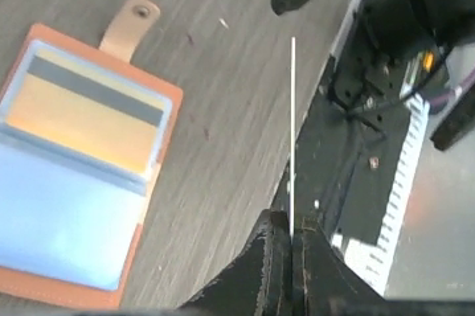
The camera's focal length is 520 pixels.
the tan leather at pixel column 138, row 13 physical width - 2.1 centimetres
the gold credit card at pixel column 68, row 102 overall length - 8.7 centimetres
d(the wallet at pixel column 41, row 224, the gold credit card at pixel column 68, row 102) - 7.7 centimetres
